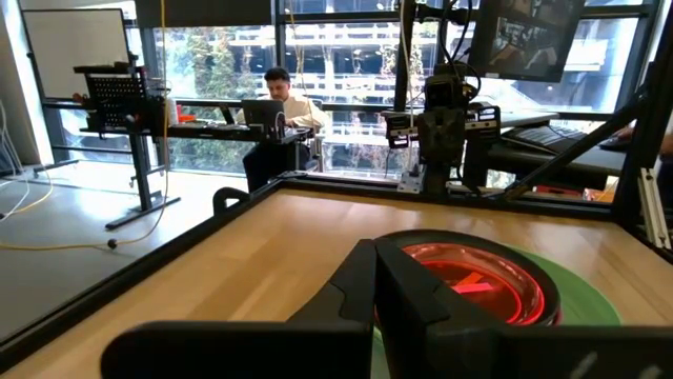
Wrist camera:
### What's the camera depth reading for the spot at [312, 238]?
0.56m

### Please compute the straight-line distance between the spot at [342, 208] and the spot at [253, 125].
1.58m

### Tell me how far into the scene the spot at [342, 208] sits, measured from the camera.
0.69m

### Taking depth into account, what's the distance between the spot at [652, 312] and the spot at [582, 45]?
3.08m

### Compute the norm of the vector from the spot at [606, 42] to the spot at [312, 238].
3.25m

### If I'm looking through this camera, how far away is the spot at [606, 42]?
2.65m

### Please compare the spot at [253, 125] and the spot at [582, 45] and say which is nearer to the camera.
The spot at [253, 125]

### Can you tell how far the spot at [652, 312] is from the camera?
0.40m

